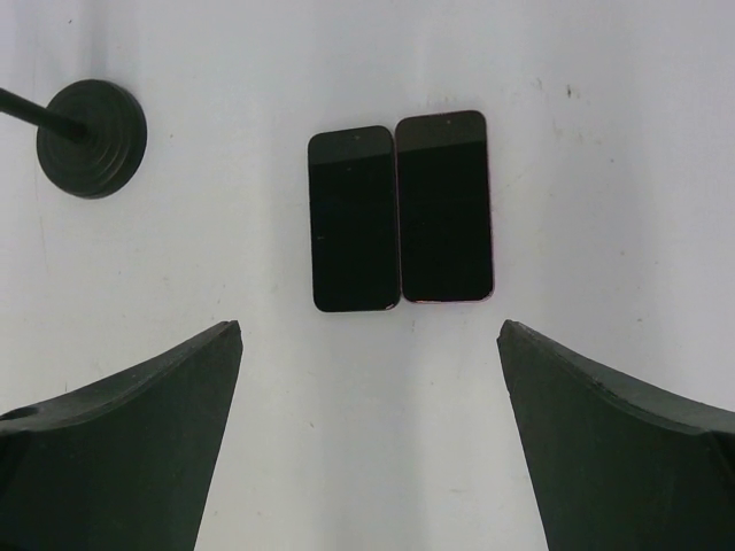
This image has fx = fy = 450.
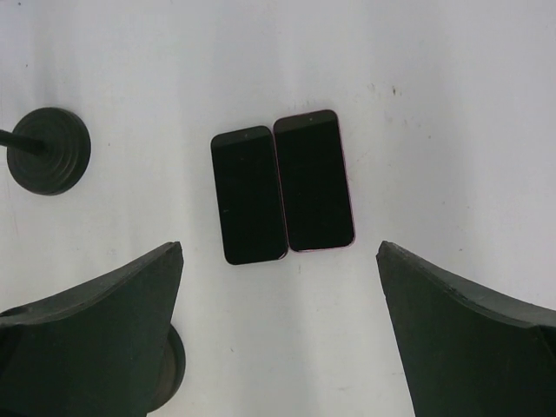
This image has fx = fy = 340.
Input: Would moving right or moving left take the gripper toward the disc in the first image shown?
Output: left
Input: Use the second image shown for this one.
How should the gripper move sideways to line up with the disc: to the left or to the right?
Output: left
